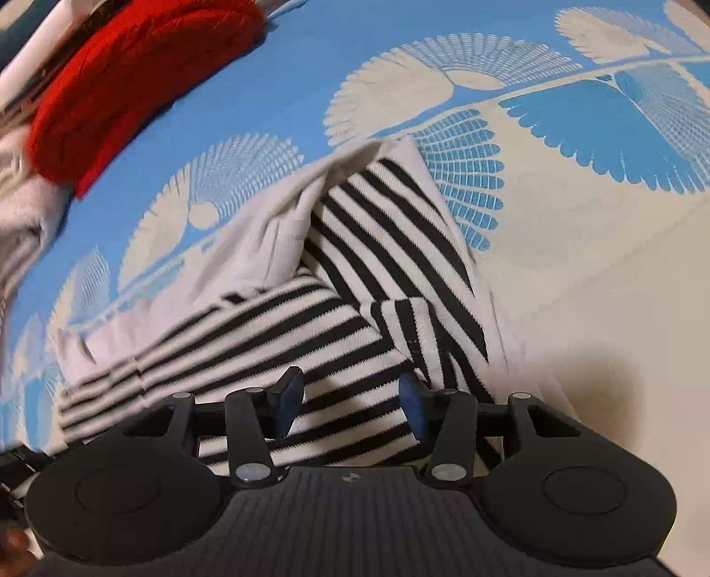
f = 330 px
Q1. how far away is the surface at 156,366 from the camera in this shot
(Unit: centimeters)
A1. The surface at 156,366 sits about 20.3cm away.

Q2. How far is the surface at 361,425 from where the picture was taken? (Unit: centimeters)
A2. Around 15.0cm.

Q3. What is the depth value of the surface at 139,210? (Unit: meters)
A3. The camera is 0.385m from the surface at 139,210.

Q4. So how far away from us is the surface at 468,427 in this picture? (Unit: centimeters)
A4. Looks like 7.4cm.

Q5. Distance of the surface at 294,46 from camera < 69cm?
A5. Yes.

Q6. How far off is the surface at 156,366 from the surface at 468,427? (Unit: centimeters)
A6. ~21.1cm

